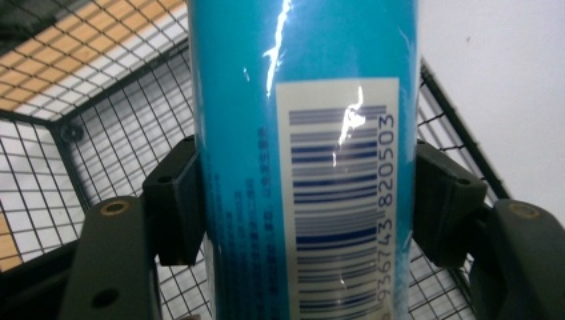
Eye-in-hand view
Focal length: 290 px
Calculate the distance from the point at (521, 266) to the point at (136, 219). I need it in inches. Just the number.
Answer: 3.2
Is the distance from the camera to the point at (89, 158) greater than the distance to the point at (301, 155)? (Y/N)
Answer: Y.
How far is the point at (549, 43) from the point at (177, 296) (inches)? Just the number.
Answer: 11.7
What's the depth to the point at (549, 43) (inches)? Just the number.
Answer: 7.3
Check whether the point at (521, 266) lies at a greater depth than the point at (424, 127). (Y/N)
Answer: N.
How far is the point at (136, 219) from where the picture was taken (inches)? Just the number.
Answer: 2.7
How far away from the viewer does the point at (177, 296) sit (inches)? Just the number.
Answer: 7.8
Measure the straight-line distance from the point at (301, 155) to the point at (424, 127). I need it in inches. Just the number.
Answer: 6.2
